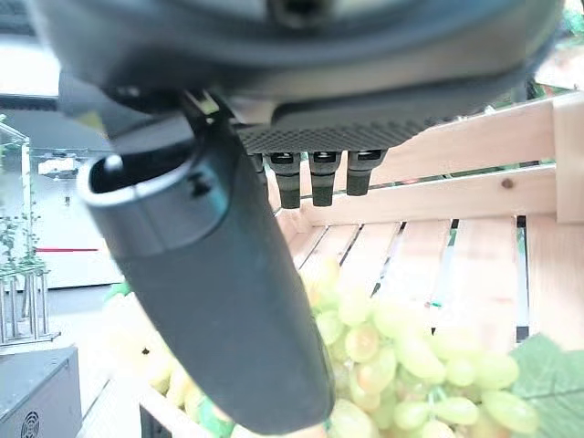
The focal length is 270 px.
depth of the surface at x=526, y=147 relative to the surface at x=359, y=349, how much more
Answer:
12.3 cm
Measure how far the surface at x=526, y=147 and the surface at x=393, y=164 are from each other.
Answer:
12.0 cm
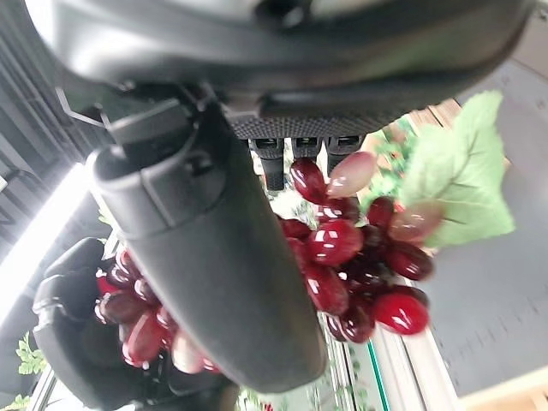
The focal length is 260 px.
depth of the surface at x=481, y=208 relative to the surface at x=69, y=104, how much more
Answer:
8.8 cm
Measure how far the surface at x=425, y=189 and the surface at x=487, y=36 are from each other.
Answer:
11.9 cm
